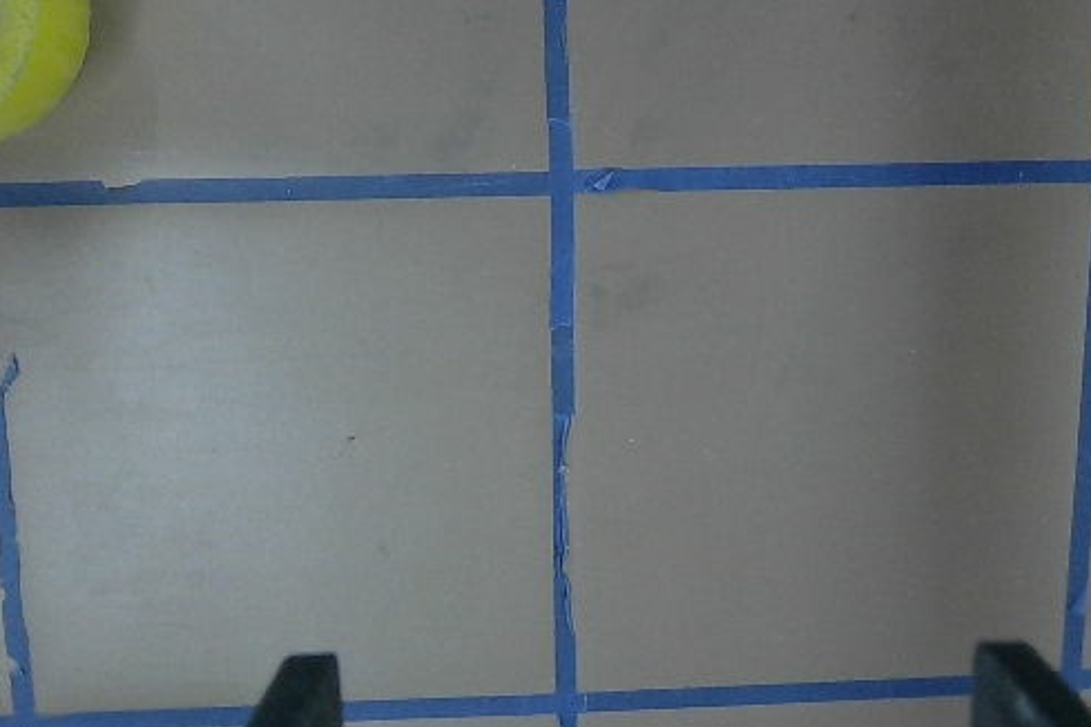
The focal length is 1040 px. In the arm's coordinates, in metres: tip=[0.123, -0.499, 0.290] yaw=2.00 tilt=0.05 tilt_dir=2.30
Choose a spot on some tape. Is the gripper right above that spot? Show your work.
Tape: at (52, 10)
Where the gripper would land: (571, 365)
Error right in the picture ≈ -0.191 m
Error up in the picture ≈ 0.146 m
Picture right, in the arm's axes = (cos(yaw), sin(yaw)) = (cos(2.00), sin(2.00)) = (-0.416, 0.909)
Picture up, in the arm's axes = (-sin(yaw), cos(yaw)) = (-0.909, -0.416)
Move = error right × picture right + error up × picture up = -0.191 × (-0.416, 0.909) + 0.146 × (-0.909, -0.416) = (-0.053, -0.234) m
New position = tip + move = (0.123, -0.499) + (-0.053, -0.234) = (0.070, -0.733) m
Distance to move = √((-0.053)² + (-0.234)²) = 0.240 m
Lined up (within 0.02 m)? 0.240 ≥ 0.02, so no
